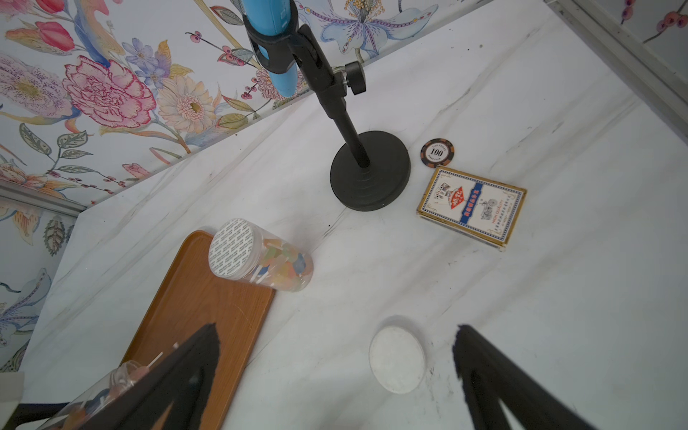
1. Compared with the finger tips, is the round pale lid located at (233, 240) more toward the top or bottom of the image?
Top.
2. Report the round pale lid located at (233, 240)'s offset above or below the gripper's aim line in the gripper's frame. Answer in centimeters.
Down 4 cm.
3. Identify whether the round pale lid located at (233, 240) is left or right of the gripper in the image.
Left.
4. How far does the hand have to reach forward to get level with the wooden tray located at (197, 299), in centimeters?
21 cm.
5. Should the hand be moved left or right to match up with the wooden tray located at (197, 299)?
Left.
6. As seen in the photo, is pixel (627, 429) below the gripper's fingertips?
Yes.
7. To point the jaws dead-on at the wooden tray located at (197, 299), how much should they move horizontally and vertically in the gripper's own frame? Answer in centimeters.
Left 22 cm and down 20 cm.
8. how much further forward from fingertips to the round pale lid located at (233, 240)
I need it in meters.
0.13 m.
